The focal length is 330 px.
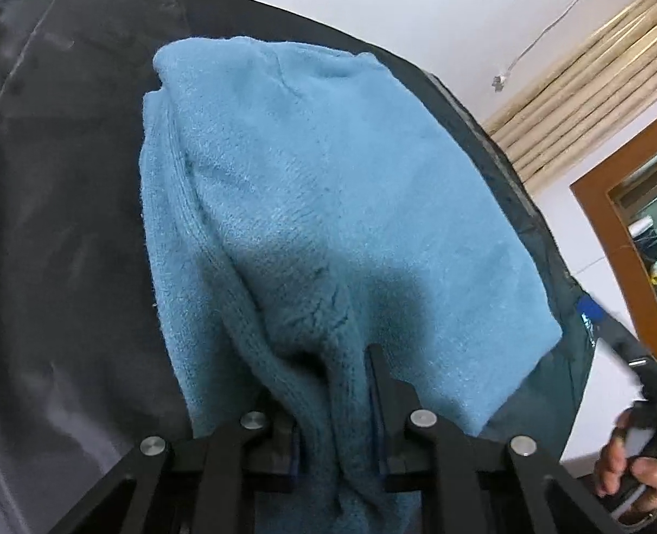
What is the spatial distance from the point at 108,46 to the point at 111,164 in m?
0.13

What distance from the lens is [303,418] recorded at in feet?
0.26

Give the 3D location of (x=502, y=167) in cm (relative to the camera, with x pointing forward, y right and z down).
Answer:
(52.0, 30.5, -17.6)

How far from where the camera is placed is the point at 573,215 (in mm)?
1004

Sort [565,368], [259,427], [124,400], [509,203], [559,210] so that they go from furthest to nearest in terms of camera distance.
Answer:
1. [559,210]
2. [509,203]
3. [565,368]
4. [124,400]
5. [259,427]

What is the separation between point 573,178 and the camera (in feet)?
3.29

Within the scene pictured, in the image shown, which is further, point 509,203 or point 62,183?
point 509,203

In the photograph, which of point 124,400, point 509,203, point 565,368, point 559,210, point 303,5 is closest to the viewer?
point 124,400

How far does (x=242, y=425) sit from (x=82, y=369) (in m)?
0.07

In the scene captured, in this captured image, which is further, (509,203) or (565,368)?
(509,203)

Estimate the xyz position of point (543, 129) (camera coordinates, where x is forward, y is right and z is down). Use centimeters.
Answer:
(99.5, 79.9, -51.7)

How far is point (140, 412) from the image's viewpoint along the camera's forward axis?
0.324 feet

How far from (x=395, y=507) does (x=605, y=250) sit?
1.26m

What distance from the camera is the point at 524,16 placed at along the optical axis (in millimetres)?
753

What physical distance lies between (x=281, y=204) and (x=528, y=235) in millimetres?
442

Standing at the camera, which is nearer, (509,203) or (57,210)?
(57,210)

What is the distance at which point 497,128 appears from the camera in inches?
46.65

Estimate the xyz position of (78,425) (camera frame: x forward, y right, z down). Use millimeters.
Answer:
(83, -87, 54)

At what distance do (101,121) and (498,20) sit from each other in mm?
1206

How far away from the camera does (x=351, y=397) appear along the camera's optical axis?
0.275 feet

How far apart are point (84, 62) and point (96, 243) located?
0.496 ft

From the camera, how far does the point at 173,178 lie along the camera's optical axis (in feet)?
0.31

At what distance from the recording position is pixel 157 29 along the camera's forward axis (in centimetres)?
20.7
